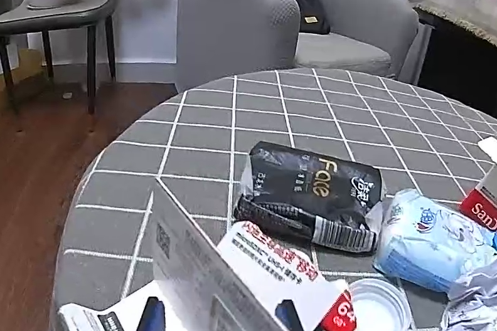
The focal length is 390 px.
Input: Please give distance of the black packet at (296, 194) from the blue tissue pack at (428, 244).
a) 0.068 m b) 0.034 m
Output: a
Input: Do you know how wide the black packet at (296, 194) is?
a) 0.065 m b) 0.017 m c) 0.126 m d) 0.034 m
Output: a
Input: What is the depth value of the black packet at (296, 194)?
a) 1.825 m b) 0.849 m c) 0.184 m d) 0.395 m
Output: c
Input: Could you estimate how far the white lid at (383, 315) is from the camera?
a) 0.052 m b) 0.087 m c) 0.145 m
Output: c
